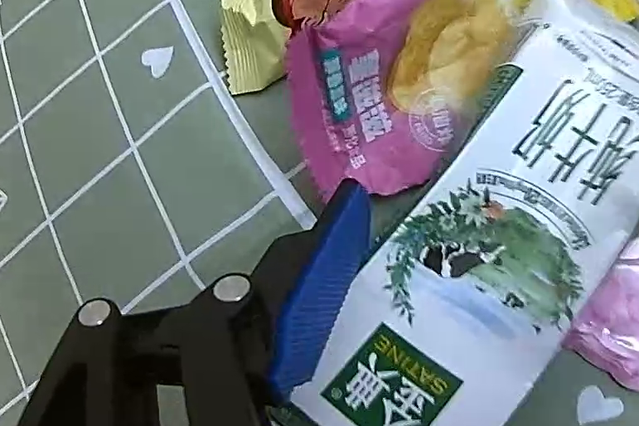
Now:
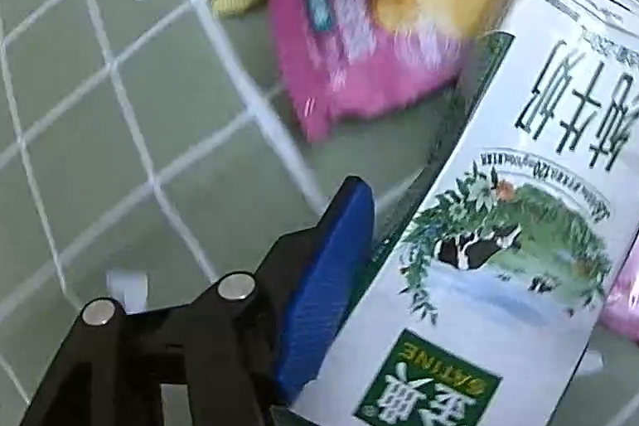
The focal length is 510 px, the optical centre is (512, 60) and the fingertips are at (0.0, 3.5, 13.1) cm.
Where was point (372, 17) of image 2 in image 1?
[387, 101]
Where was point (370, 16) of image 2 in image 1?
[385, 100]
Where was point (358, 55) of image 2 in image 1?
[375, 138]
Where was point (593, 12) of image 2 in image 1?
[602, 56]
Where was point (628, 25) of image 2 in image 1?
[634, 71]
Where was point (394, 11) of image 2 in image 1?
[407, 91]
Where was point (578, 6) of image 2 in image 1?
[588, 49]
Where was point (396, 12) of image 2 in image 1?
[409, 93]
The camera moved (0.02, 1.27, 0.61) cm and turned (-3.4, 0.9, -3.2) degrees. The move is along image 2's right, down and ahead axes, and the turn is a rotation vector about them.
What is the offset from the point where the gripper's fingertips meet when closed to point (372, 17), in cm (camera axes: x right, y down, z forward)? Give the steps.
Match in image 1: (387, 101)
Lens distortion: small
With the camera's turn undone = (387, 101) rotated by (3.4, -0.9, 3.2) degrees = (378, 64)
Shift in y = 64 - 17 = 47 px
Pixels from centre = 64 - 60 = 4 px
Depth = (focal length × move down - pixels from centre × move ahead) / shift = (510 × 1.27 - 4 × 0.61) / 47 = (647.7 - 2.44) / 47 = 645.26 / 47 = 13.7 cm
Right of the camera = (x - centre x) × depth / focal length = (372 - 512) × 13.7 / 510 = -3.8 cm
Down from the camera = (y - centre y) × depth / focal length = (17 - 60) × 13.7 / 510 = -1.2 cm
From the fingertips = (right, down, depth) - fingertips = (-3.8, -1.2, 13.7) - (0.0, 3.5, 13.1) = (-3.8, -4.7, 0.6) cm
Between the fingers? no
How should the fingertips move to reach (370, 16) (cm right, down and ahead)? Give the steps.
Match in image 1: (385, 100)
Lens distortion: small
With the camera's turn undone = (385, 100) rotated by (3.4, -0.9, 3.2) degrees = (376, 62)
Shift in y = 62 - 16 = 46 px
Pixels from centre = 62 - 60 = 2 px
Depth = (focal length × move down - pixels from centre × move ahead) / shift = (510 × 1.27 - 2 × 0.61) / 46 = (647.7 - 1.22) / 46 = 646.48 / 46 = 14.1 cm
Right of the camera ≈ -4.1 cm
Down from the camera ≈ -1.2 cm
From the fingertips = (right, down, depth) - fingertips = (-4.1, -1.2, 14.1) - (0.0, 3.5, 13.1) = (-4.1, -4.7, 1.0) cm
Between the fingers? no
